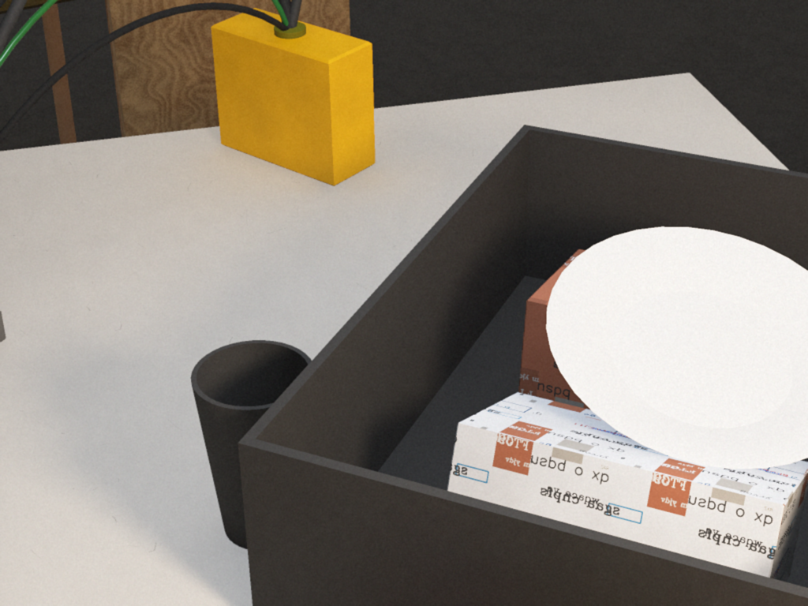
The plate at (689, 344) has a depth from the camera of eighty-seven centimetres.
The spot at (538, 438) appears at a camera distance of seventy-nine centimetres.
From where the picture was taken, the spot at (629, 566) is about sixty-nine centimetres away.
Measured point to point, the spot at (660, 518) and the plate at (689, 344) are fourteen centimetres apart.
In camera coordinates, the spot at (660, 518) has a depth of seventy-six centimetres.
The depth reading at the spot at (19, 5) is one hundred three centimetres.
